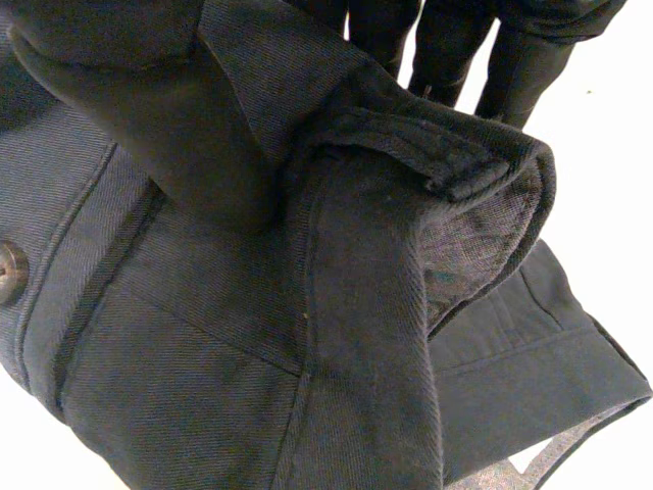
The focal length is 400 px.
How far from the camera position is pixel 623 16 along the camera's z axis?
18.62 inches

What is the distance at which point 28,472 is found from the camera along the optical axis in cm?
21.6

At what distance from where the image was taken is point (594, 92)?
0.513 meters

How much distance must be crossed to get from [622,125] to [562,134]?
6.7 cm

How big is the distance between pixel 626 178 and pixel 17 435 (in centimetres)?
66.9

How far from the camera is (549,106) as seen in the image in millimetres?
549

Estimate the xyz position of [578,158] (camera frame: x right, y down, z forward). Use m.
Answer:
(0.350, -0.114, 0.547)

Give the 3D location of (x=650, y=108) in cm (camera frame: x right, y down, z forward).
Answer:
(39.8, -16.1, 48.4)

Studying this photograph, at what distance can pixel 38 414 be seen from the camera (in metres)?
0.228

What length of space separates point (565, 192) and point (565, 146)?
0.104 m

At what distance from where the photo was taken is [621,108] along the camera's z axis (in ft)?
1.642

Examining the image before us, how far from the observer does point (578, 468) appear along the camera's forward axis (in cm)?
32.8

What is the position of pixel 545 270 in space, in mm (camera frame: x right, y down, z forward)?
(129, 16, 231)

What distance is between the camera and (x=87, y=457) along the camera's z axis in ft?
0.742

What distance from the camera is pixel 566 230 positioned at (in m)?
0.449
